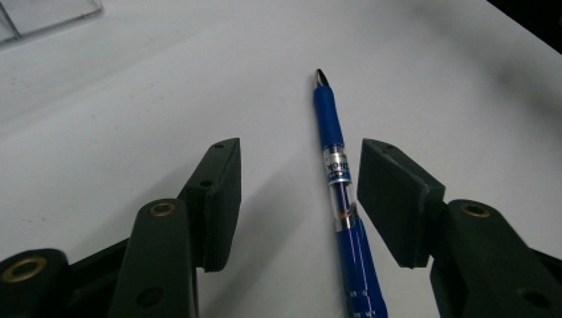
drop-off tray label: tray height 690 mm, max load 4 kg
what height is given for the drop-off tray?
the label gives a tray height of 690 mm.
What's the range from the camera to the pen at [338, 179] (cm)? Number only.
14.6
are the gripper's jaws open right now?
yes, they're open
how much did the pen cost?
i can't tell what the pen cost from a photo.
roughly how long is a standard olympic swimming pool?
50 metres
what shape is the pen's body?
it's long and thin, like a slim cylinder with a tapered tip.
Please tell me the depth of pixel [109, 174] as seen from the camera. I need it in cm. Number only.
11.9
